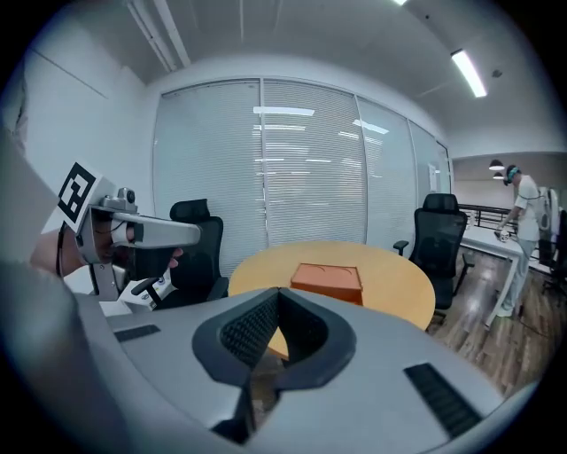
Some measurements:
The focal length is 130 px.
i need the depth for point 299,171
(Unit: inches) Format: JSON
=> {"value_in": 47}
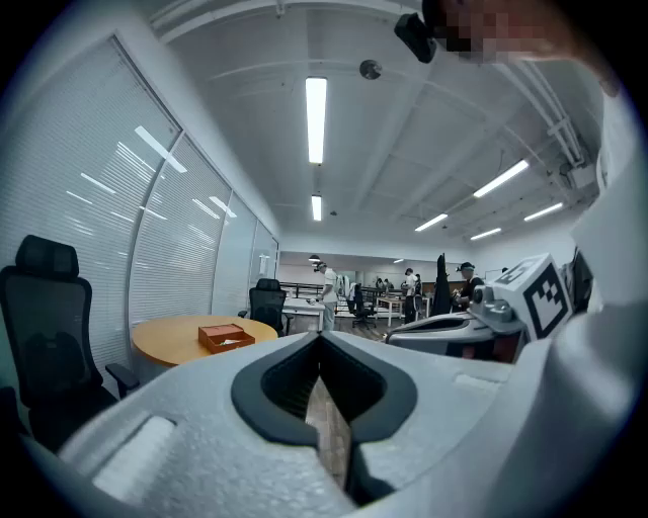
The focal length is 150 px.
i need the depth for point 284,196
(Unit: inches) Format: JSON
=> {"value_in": 165}
